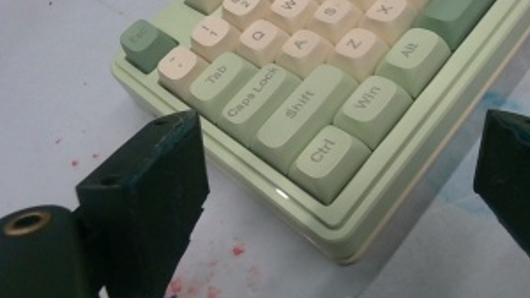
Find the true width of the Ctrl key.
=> 0.8 inches
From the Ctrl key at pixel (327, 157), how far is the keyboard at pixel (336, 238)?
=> ~1.0 inches
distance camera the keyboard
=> About 4.6 inches.
